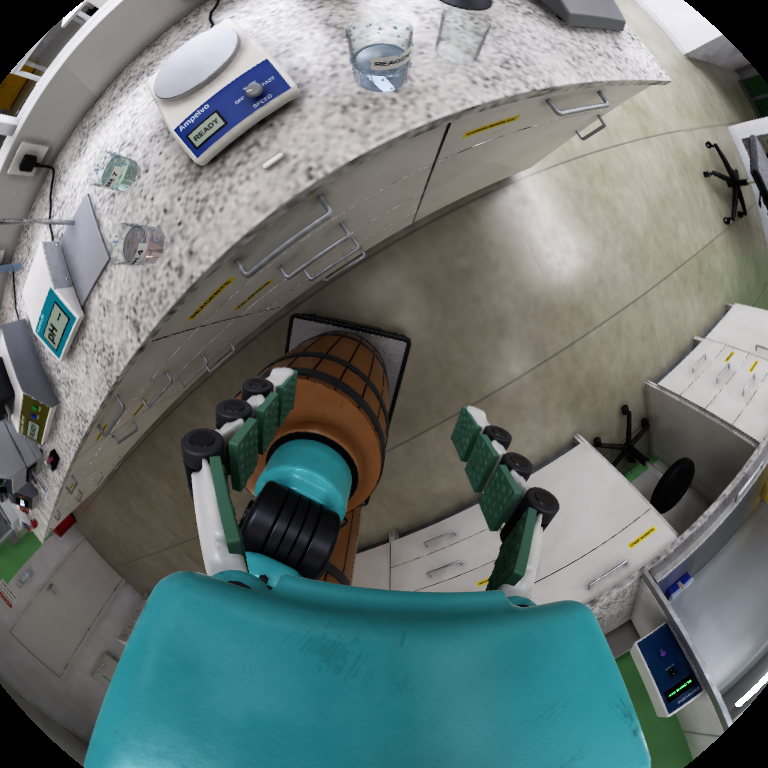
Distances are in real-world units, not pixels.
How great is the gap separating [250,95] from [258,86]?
1.4cm

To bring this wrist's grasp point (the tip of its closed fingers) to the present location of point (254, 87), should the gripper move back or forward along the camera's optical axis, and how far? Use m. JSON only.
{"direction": "forward", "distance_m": 0.036}

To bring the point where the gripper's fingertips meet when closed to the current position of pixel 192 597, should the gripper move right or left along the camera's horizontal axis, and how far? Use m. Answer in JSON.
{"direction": "left", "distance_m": 0.024}

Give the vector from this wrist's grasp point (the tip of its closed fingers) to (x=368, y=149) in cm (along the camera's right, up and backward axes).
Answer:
(-1.5, 29.1, -11.8)

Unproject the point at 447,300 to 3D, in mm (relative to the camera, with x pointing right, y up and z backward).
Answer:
(268, 352, -1184)

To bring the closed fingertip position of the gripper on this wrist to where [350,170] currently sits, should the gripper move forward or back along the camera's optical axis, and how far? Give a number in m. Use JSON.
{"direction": "forward", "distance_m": 0.177}

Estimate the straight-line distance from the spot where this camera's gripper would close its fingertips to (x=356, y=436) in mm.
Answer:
427

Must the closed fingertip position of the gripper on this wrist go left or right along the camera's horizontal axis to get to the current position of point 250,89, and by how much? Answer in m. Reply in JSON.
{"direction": "left", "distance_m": 0.148}

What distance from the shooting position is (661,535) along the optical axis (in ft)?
2.014

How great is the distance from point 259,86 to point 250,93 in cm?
1.3

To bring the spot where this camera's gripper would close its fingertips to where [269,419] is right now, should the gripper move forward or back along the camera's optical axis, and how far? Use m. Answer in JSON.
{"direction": "back", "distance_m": 0.034}

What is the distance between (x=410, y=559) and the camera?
1.303m

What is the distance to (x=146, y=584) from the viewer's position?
2.229 meters

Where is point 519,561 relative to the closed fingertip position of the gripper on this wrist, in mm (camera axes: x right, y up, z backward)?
(40, -32, 85)

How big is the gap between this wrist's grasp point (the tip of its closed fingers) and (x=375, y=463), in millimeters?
458

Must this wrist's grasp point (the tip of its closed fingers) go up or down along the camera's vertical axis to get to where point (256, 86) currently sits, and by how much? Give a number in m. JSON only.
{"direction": "up", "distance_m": 0.352}

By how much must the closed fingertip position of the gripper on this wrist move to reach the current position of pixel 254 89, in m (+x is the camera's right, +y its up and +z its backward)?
(-0.143, 0.349, -0.038)

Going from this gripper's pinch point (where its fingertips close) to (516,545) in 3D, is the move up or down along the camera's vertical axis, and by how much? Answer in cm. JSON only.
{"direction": "down", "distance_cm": 3.1}

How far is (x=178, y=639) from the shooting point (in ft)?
0.067

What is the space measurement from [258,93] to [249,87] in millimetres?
15
